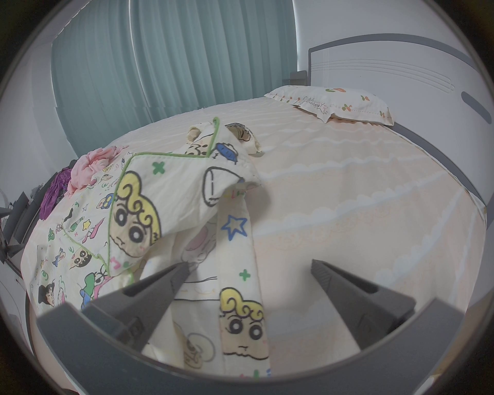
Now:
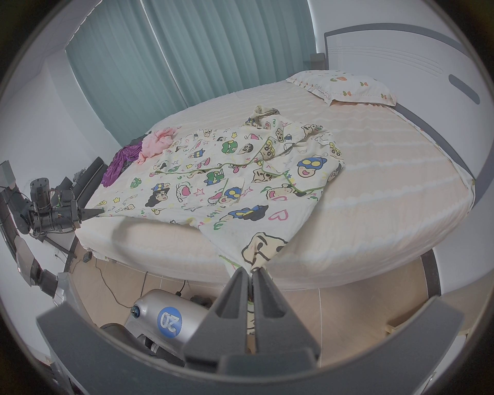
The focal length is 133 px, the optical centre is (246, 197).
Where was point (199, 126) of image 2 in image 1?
[144, 146]
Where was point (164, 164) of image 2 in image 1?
[71, 212]
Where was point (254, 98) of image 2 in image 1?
[223, 112]
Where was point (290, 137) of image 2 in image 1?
moved
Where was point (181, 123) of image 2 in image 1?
[131, 141]
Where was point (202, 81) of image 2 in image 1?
[171, 95]
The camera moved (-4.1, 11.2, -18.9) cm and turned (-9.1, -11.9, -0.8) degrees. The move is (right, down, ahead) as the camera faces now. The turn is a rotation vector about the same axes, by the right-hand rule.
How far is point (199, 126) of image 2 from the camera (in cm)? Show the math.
Match in image 1: (144, 146)
Lens distortion: too large to triangulate
Depth by eye ~ 60.0 cm
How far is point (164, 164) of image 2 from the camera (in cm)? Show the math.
Match in image 1: (71, 212)
Lens distortion: too large to triangulate
Depth by eye ~ 39.7 cm
